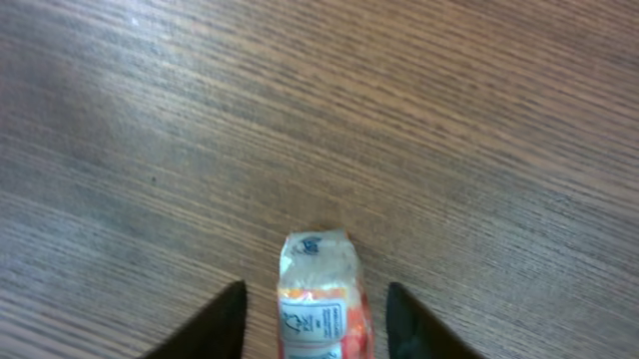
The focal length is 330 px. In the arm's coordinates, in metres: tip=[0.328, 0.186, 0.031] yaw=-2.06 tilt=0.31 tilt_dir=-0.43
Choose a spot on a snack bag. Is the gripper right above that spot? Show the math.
Snack bag: at (324, 313)
Spot straight below the gripper: (315, 297)
Gap right in the image ≈ 0.003 m
Gap up in the image ≈ 0.001 m
Image right, in the arm's axes = (cos(yaw), sin(yaw)) = (cos(-2.06), sin(-2.06)) = (-0.470, -0.883)
Image up, in the arm's axes = (-sin(yaw), cos(yaw)) = (0.883, -0.470)
Move = gap right × image right + gap up × image up = 0.003 × (-0.470, -0.883) + 0.001 × (0.883, -0.470) = (-0.001, -0.003) m
New position = tip + move = (0.328, 0.186) + (-0.001, -0.003) = (0.327, 0.183) m
Distance to move = √((-0.001)² + (-0.003)²) = 0.003 m
Lined up (within 0.02 m)? 0.003 < 0.02, so yes
